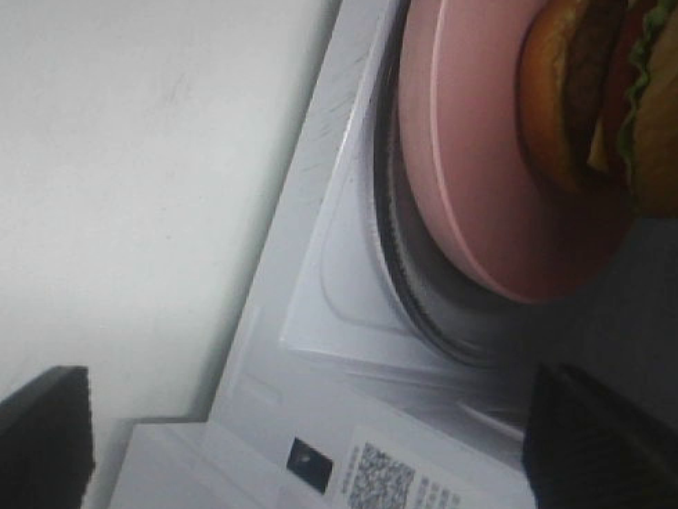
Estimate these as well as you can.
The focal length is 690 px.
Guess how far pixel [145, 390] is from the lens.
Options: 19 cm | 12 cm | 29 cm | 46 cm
29 cm

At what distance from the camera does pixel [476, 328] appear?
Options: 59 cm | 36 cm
36 cm

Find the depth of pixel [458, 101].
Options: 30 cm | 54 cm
30 cm

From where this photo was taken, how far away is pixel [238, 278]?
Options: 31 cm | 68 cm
31 cm

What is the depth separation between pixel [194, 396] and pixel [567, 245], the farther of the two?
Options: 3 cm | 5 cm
5 cm

